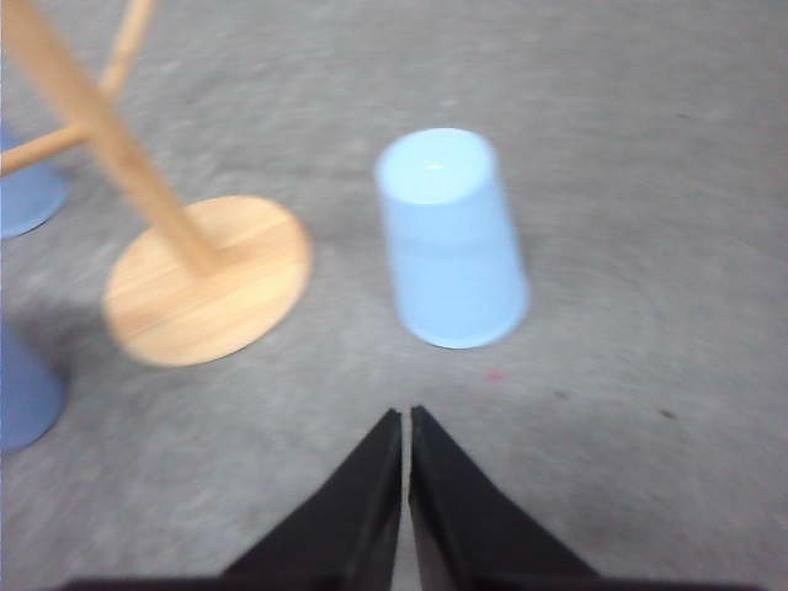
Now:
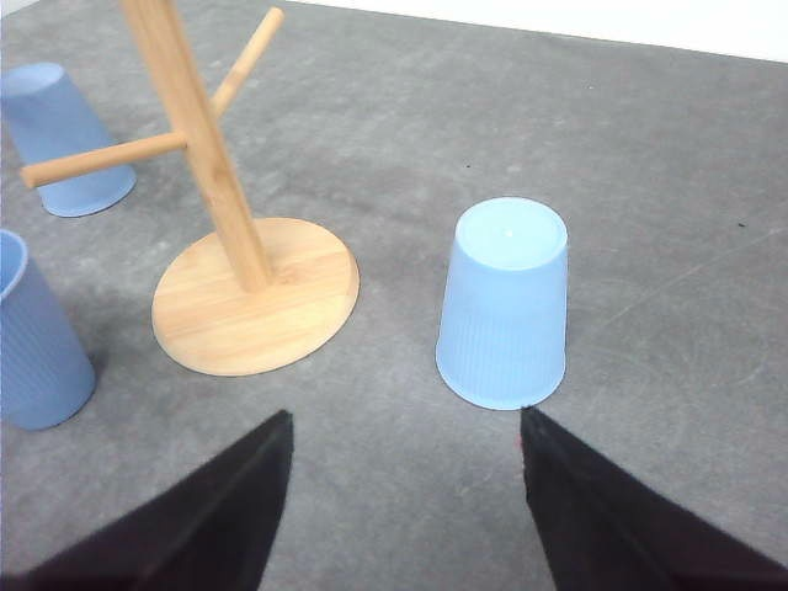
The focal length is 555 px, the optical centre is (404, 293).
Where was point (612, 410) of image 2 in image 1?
[576, 324]
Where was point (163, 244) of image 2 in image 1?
[106, 247]
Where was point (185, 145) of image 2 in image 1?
[84, 140]
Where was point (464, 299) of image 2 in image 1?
[406, 242]
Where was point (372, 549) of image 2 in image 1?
hidden
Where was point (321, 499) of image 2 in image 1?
[305, 466]
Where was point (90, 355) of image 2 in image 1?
[54, 370]
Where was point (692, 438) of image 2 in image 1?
[657, 336]
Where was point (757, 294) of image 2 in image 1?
[705, 183]
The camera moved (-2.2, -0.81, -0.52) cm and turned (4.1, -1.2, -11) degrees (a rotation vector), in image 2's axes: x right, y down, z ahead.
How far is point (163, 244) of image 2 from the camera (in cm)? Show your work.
Same point in image 1: (106, 247)
Lens distortion: small
With the camera's turn undone = (106, 247) rotated by (-4.1, 1.2, 11) degrees = (133, 233)
Parallax in x = 133 - 163 = -30 px
Pixels from centre = 133 - 404 = -271 px
Depth = (focal length × move right - pixels from centre × move ahead) / parallax = (555 × (-2.2) - (-271) × (-0.52)) / (-30) = (-1221 - 140.92) / (-30) = -1361.92 / (-30) = 45.4 cm
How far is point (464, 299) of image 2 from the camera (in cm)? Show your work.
Same point in image 1: (406, 242)
Lens distortion: small
With the camera's turn undone = (406, 242) rotated by (-4.1, 1.2, 11) degrees = (423, 284)
Parallax in x = 423 - 464 = -41 px
Pixels from centre = 423 - 404 = 19 px
Depth = (focal length × move right - pixels from centre × move ahead) / parallax = (555 × (-2.2) - 19 × (-0.52)) / (-41) = (-1221 - (-9.88)) / (-41) = -1211.12 / (-41) = 29.5 cm
